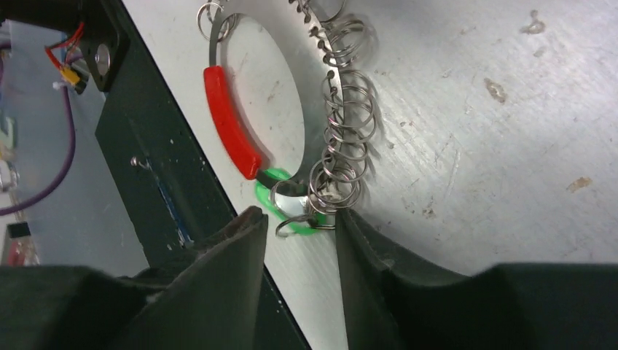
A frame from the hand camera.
the green key at (275, 199) further from lens than the spot at pixel (477, 33)
=> Yes.
Tell me the distance from the viewpoint to the red sleeve at (229, 124). Report lengths in mm. No need to be exact.
=> Approximately 199 millimeters.
closer to camera: the spot at pixel (185, 229) or the spot at pixel (551, 43)?
=> The spot at pixel (551, 43).
What depth does the camera see the spot at pixel (169, 84) at, in mm? No need to be exact.
=> Approximately 253 millimeters.
how far between the green key at (275, 199) and the red sleeve at (229, 124)
Report lengths in mm. No need to be exact.
=> Approximately 57 millimeters.
Compare the depth of the spot at pixel (169, 169) and the spot at pixel (573, 30). Which is farther?
=> The spot at pixel (169, 169).
